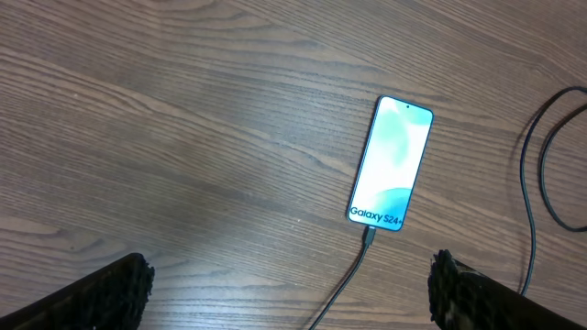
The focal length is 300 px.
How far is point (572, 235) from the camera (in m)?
0.436
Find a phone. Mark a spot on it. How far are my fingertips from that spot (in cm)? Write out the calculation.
Where the fingertips would meet: at (291, 270), depth: about 9.5 cm
Phone: at (402, 120), depth: about 36.1 cm
Forward = object depth - fingertip depth = 36.1 - 9.5 = 26.6 cm
Right of the fingertips: about 13.2 cm
Down from the fingertips: about -8.8 cm
Distance = sqrt(forward^2 + right^2 + down^2) = sqrt(26.6^2 + 13.2^2 + (-8.8)^2) = 31.0 cm
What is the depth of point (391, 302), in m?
0.390
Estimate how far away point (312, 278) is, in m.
0.367
